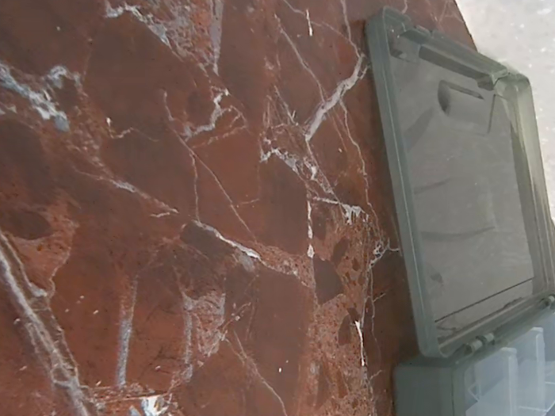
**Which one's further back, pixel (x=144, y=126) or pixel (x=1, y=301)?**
pixel (x=144, y=126)

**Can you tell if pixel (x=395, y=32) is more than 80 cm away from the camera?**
No

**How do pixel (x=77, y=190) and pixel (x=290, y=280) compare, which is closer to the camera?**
pixel (x=77, y=190)

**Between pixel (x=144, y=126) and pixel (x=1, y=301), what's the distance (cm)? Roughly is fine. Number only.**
8

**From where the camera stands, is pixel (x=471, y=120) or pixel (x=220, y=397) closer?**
pixel (x=220, y=397)

